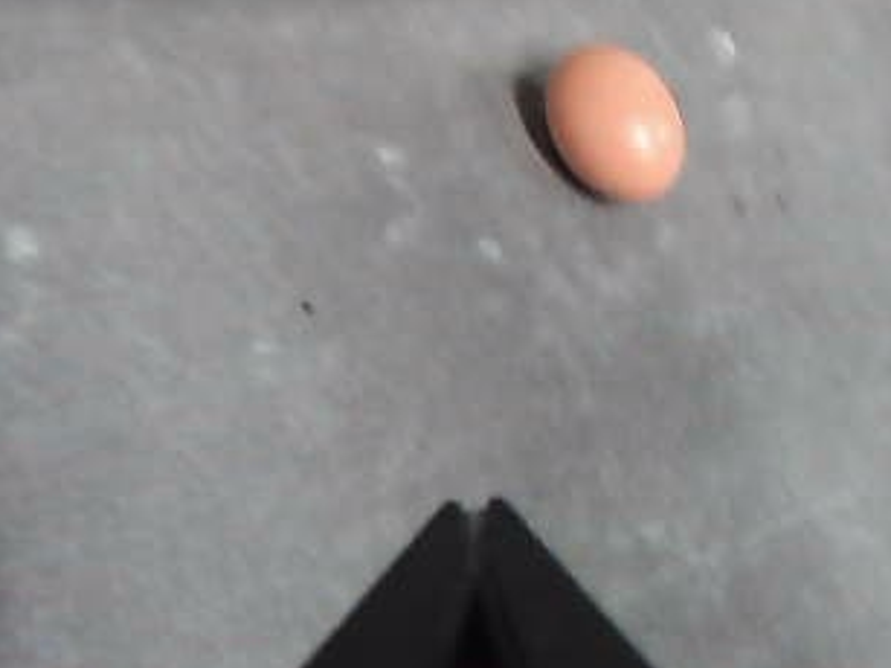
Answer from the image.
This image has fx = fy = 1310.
Prompt: Is the breadth of the egg at (613, 117) smaller than 7 centimetres?
Options: Yes | No
Response: Yes

